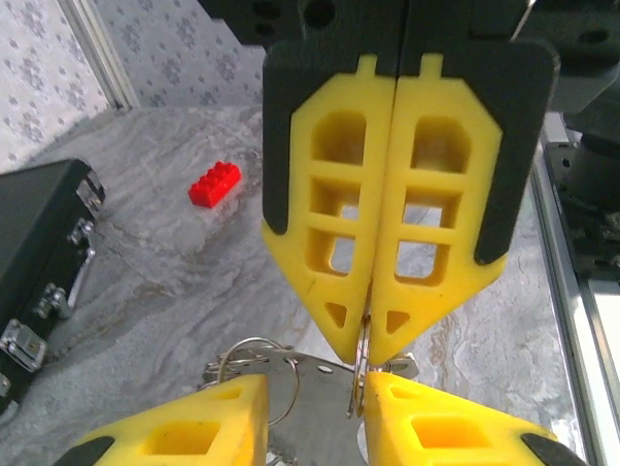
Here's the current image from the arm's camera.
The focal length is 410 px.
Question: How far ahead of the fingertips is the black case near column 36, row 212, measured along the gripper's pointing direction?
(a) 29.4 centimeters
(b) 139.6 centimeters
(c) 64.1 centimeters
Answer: (a) 29.4 centimeters

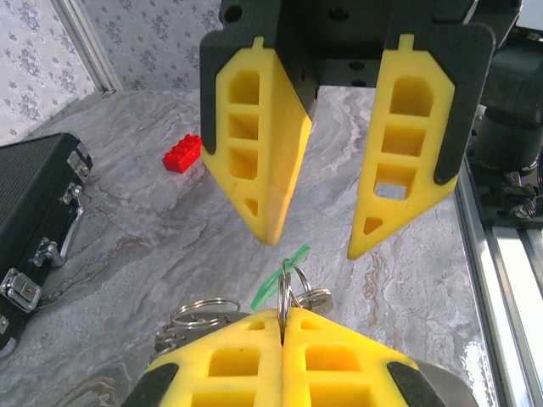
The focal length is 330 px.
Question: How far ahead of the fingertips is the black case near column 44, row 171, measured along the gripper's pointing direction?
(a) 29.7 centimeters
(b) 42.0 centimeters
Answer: (a) 29.7 centimeters

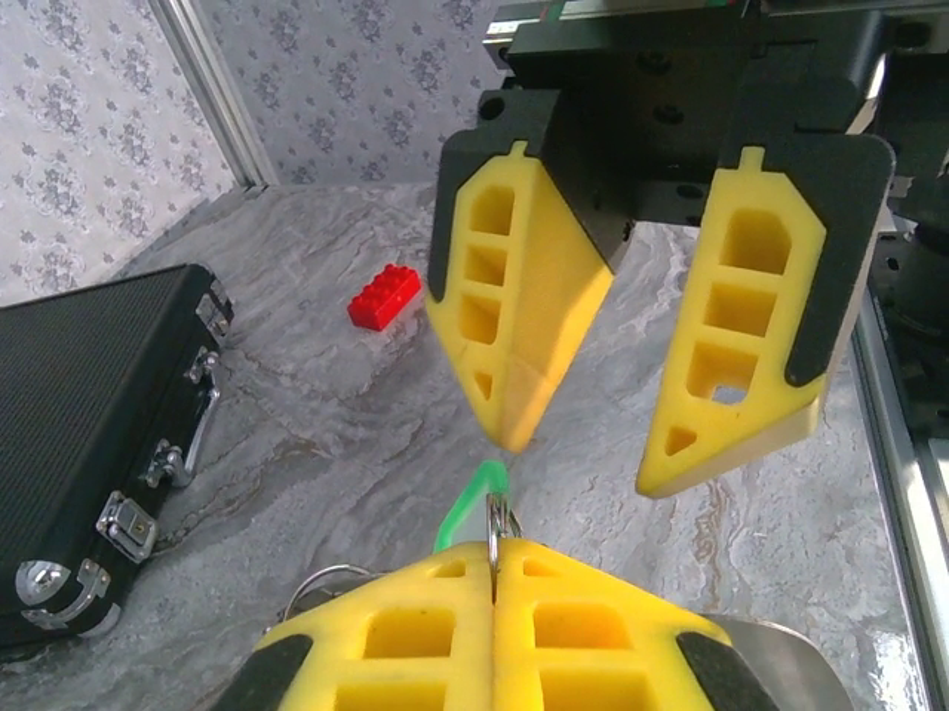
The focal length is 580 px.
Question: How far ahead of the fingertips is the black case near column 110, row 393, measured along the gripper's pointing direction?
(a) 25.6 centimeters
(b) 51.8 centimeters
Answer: (a) 25.6 centimeters

